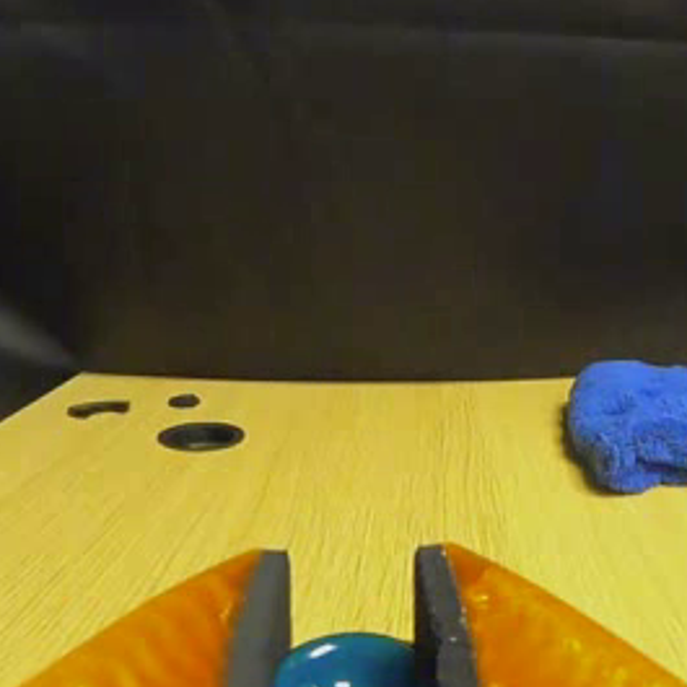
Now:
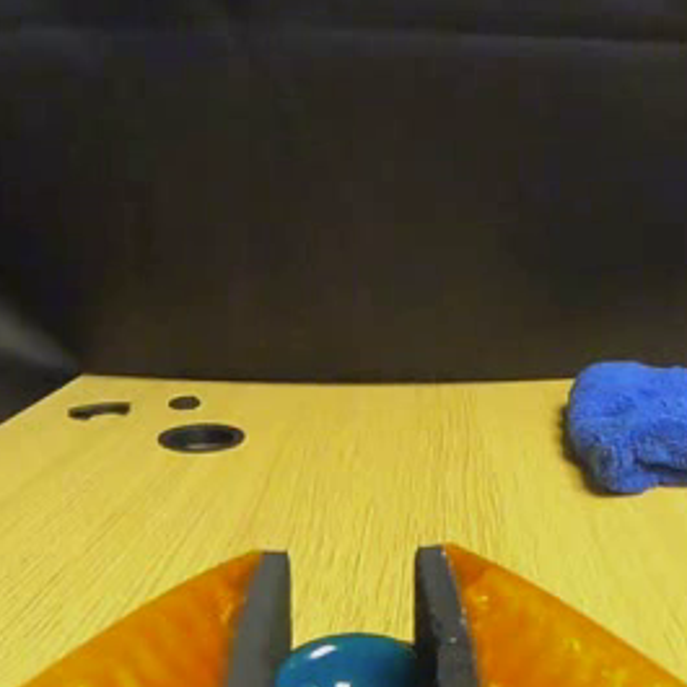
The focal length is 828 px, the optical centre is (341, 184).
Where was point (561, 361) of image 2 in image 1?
[562, 360]
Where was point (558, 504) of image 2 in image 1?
[560, 503]
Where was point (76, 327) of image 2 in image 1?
[75, 326]
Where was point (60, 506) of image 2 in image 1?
[61, 505]
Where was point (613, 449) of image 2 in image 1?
[614, 448]
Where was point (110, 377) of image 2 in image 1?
[109, 375]
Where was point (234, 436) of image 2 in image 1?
[234, 435]
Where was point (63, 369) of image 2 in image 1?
[62, 367]
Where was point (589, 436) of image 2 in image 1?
[591, 435]
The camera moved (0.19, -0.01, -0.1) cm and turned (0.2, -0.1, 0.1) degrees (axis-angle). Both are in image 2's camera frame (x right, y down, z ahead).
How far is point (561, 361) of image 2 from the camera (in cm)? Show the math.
In image 1: (562, 360)
Lens distortion: too large to triangulate
Depth by eye ≈ 59.2 cm
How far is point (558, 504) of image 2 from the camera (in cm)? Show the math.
In image 1: (560, 503)
Lens distortion: too large to triangulate
Depth by eye ≈ 39.2 cm
